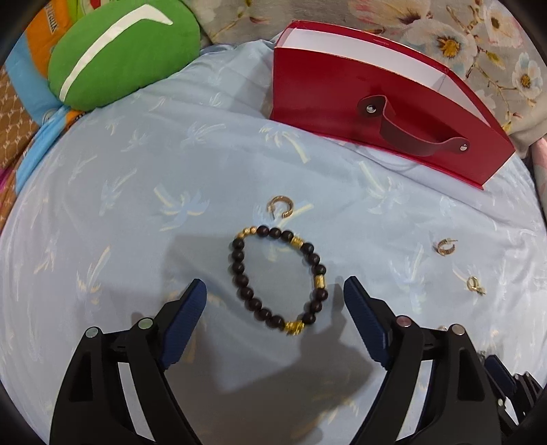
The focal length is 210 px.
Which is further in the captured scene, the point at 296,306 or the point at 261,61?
the point at 261,61

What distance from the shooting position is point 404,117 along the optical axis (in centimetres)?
15.6

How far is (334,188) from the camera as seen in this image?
0.162 meters

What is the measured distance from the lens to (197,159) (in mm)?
176

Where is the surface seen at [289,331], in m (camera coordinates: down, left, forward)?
(0.062, -0.009, 0.108)

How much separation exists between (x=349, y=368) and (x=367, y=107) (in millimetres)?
208

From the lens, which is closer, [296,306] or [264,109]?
[296,306]

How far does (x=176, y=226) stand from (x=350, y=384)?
0.508 ft

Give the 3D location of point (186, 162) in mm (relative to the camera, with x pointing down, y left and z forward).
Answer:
(-54, 78, 174)

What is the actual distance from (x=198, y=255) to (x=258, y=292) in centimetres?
4.6

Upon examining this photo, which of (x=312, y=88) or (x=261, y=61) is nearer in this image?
(x=312, y=88)

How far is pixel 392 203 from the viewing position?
156 mm

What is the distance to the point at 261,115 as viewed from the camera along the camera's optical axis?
0.218 meters

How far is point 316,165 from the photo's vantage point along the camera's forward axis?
0.170m

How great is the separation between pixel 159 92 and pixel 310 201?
1.006 ft

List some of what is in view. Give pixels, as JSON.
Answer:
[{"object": "bracelet", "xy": [279, 279]}]

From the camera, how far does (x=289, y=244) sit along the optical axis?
0.138 metres

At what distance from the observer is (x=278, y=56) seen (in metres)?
0.137
